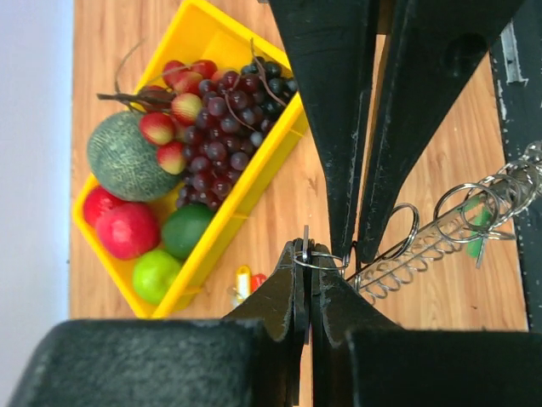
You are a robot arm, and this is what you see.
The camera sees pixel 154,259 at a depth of 18.9 inches.
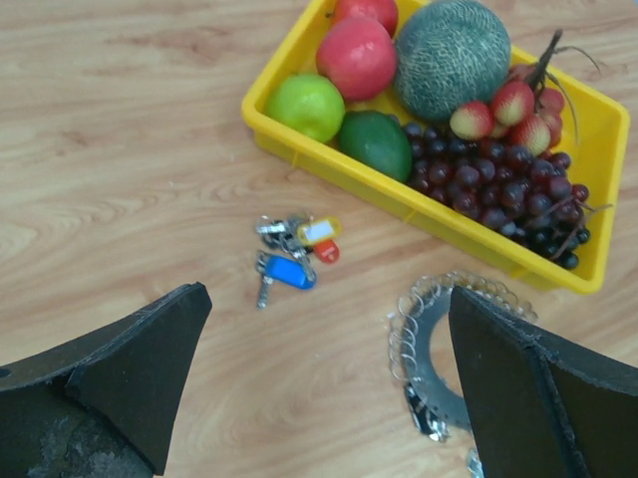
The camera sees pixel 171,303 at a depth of 4.7 inches.
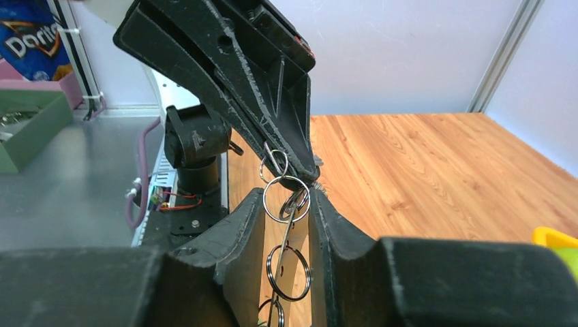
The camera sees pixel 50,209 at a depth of 16.9 inches.
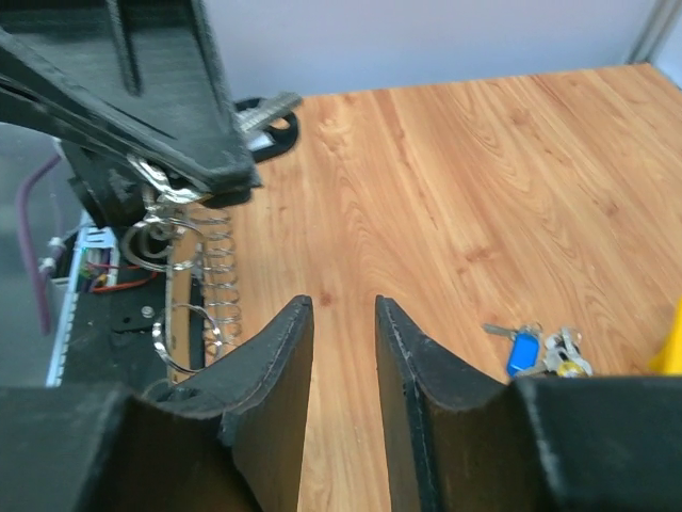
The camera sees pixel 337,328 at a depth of 16.7 inches.
